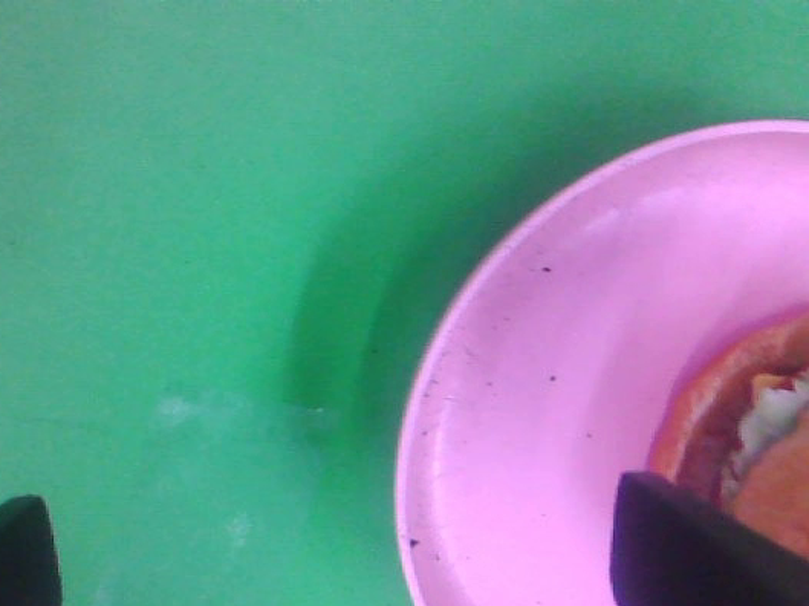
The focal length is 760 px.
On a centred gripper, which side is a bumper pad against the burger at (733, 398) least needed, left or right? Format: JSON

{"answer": "left"}

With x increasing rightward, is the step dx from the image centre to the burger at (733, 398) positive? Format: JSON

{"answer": "yes"}

